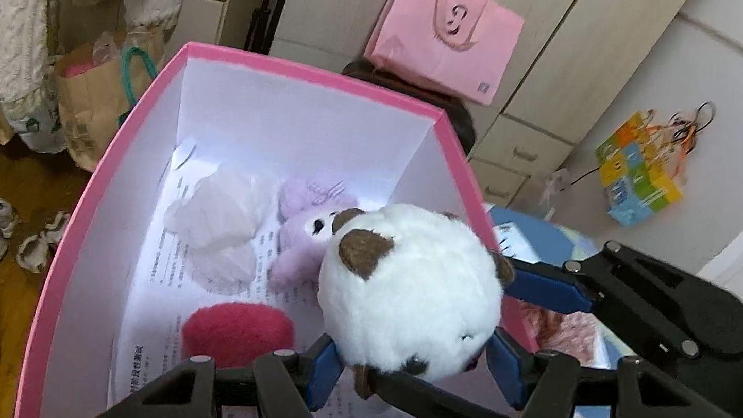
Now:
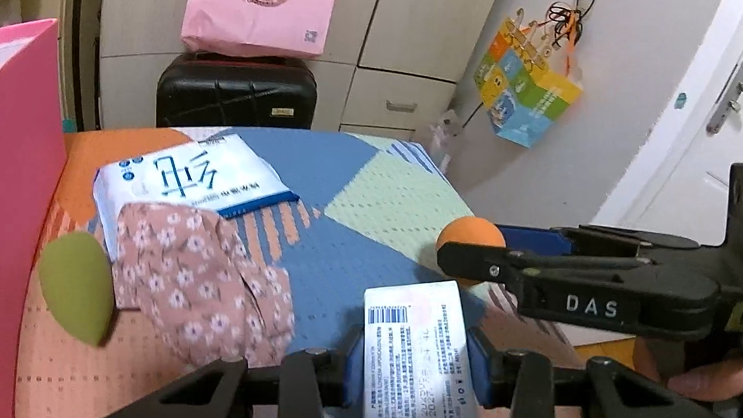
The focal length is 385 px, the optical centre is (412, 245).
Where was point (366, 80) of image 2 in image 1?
[504, 126]
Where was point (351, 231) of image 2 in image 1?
hidden
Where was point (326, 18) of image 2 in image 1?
[499, 75]
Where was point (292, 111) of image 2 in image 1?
hidden
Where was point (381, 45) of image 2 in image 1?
[525, 100]
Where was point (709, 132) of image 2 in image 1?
out of view
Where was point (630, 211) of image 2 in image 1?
hidden
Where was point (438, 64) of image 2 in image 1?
[565, 127]
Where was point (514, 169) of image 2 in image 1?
[609, 240]
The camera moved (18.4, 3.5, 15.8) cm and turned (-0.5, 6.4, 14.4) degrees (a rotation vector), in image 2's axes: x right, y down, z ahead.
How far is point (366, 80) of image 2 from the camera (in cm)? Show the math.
In image 1: (504, 126)
Lens distortion: too large to triangulate
Depth by eye: about 100.1 cm
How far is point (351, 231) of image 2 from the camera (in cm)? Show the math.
In image 1: hidden, so can't triangulate
Depth by eye: about 24.8 cm
